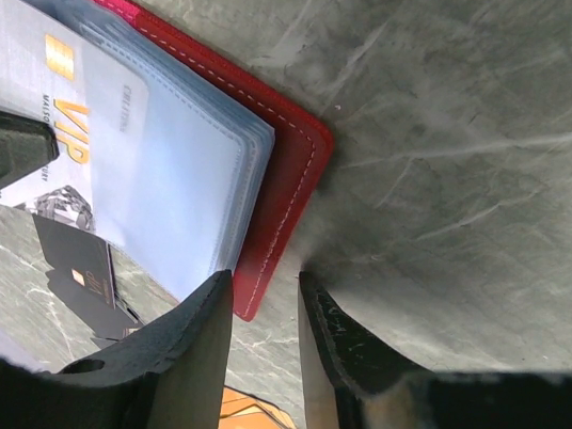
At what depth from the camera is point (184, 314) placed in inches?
4.04

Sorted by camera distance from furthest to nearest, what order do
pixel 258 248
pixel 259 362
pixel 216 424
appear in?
pixel 259 362
pixel 258 248
pixel 216 424

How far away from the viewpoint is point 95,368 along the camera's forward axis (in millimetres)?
71

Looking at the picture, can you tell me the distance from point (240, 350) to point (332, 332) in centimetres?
13.3

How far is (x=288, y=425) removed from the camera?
242mm

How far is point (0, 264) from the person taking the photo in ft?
1.23

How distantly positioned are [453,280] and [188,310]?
0.07m

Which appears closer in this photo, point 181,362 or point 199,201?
point 181,362

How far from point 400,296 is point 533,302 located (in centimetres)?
3.5

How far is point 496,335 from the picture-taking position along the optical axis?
0.12 metres

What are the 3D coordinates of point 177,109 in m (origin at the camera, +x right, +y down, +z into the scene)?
(-0.027, -0.026, 0.116)

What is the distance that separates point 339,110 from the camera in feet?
0.34

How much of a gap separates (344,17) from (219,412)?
0.330 ft

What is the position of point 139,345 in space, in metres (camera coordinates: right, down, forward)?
(-0.027, 0.024, 0.085)

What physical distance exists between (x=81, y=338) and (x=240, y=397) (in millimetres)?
191

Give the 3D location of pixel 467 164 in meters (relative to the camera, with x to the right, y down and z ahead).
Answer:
(0.037, -0.010, 0.094)

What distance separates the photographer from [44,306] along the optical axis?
1.254 ft

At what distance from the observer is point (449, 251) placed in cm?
11.1

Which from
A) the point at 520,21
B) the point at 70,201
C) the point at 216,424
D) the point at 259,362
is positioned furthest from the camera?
the point at 259,362

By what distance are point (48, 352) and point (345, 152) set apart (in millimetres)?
530

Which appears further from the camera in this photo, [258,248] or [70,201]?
[70,201]

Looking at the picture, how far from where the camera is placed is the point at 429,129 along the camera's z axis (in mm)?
94

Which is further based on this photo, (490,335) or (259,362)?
(259,362)
